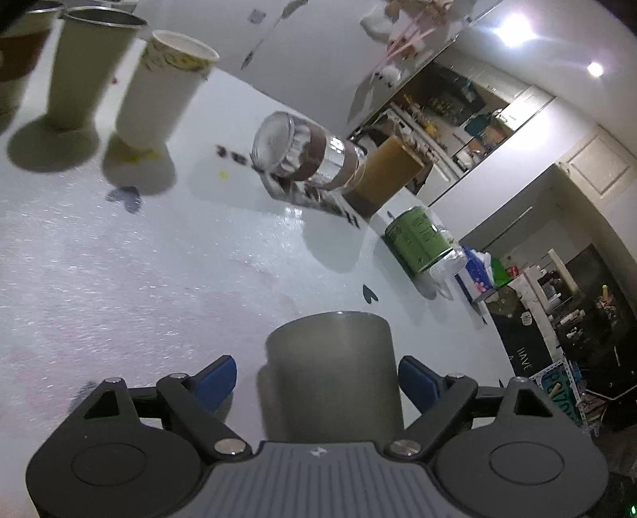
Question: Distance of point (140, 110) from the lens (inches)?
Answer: 6.6 inches, roughly.

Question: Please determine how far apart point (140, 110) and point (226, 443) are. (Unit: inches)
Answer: They're about 9.2 inches apart.

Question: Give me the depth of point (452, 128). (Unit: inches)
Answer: It's 100.1 inches away.

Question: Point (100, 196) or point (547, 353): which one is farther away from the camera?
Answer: Point (547, 353), by depth.

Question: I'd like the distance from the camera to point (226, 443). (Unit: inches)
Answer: Roughly 2.4 inches.

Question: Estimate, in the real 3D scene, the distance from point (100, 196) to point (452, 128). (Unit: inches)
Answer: That's roughly 129.0 inches.

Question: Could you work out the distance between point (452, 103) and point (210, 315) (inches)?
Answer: Looks like 139.6 inches.

